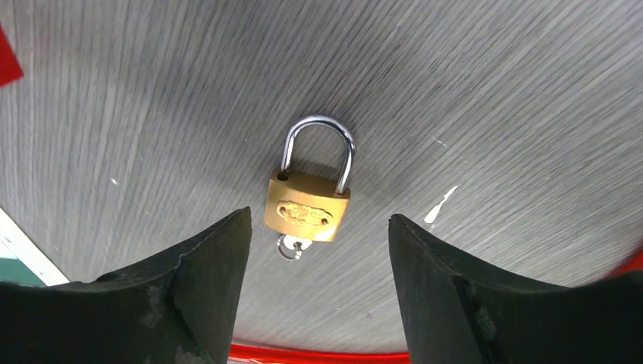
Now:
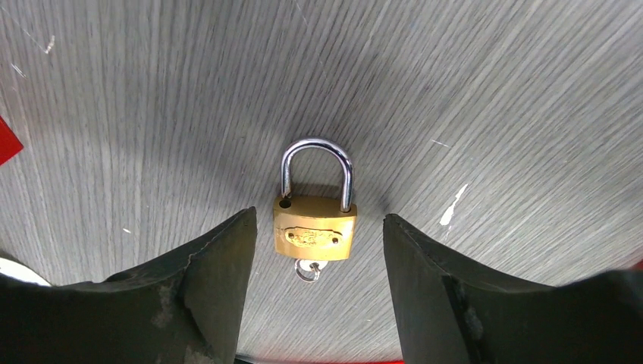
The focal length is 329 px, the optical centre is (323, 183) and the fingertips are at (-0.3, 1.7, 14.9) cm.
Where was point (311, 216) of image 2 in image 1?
[306, 192]
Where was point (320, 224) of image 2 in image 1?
[313, 202]
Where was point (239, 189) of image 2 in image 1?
[239, 156]
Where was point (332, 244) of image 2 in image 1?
[320, 224]
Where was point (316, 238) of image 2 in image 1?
[306, 215]
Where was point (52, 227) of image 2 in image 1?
[35, 165]
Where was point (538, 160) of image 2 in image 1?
[525, 173]
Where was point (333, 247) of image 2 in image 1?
[320, 228]
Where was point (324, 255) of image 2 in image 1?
[310, 235]
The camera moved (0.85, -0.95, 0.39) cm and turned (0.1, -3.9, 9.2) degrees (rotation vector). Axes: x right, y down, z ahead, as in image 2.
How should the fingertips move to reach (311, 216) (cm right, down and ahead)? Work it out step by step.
Match in image 1: (306, 192)
Lens distortion: small
Corrected for the turn = (306, 192) rotated by (-0.1, 3.9, -9.2) degrees = (330, 193)
Parallax in y = 193 - 216 = -23 px
Pixels from centre = 193 - 183 = 10 px
Depth = (focal length * move down - pixels from centre * move ahead) / parallax = (329 * (-0.95) - 10 * 0.39) / (-23) = (-312.55 - 3.9) / (-23) = -316.45 / (-23) = 13.8 cm
Right of the camera = (x - centre x) * depth / focal length = (311 - 323) * 13.8 / 329 = -0.5 cm
Down from the camera = (y - centre y) * depth / focal length = (216 - 183) * 13.8 / 329 = 1.4 cm
Offset = (right, down, depth) - fingertips = (-0.5, 1.4, 13.8) - (-0.3, 1.7, 14.9) = (-0.2, -0.3, -1.1) cm
Would closing now pinch that exact spot? maybe
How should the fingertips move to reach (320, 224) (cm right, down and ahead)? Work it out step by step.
Match in image 1: (313, 202)
Lens distortion: small
Corrected for the turn = (313, 202) rotated by (-0.1, 3.9, -9.2) degrees = (339, 202)
Parallax in y = 202 - 224 = -22 px
Pixels from centre = 202 - 183 = 19 px
Depth = (focal length * move down - pixels from centre * move ahead) / parallax = (329 * (-0.95) - 19 * 0.39) / (-22) = (-312.55 - 7.41) / (-22) = -319.96 / (-22) = 14.5 cm
Right of the camera = (x - centre x) * depth / focal length = (320 - 323) * 14.5 / 329 = -0.1 cm
Down from the camera = (y - centre y) * depth / focal length = (224 - 183) * 14.5 / 329 = 1.8 cm
Offset = (right, down, depth) - fingertips = (-0.1, 1.8, 14.5) - (-0.3, 1.7, 14.9) = (0.2, 0.1, -0.4) cm
Would closing now pinch that exact spot? yes
